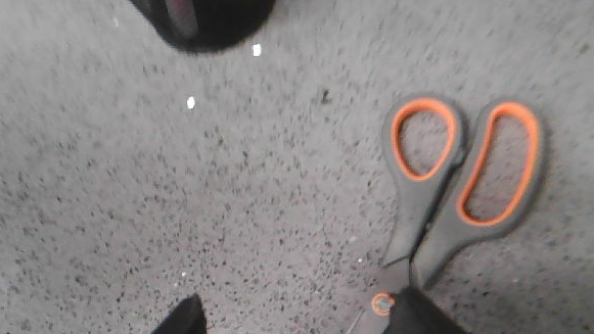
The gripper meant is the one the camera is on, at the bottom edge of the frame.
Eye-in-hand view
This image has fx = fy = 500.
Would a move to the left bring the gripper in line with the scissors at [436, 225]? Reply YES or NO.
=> NO
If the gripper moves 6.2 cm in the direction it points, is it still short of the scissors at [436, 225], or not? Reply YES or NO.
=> YES
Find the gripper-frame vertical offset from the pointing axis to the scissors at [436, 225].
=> down by 2.6 cm
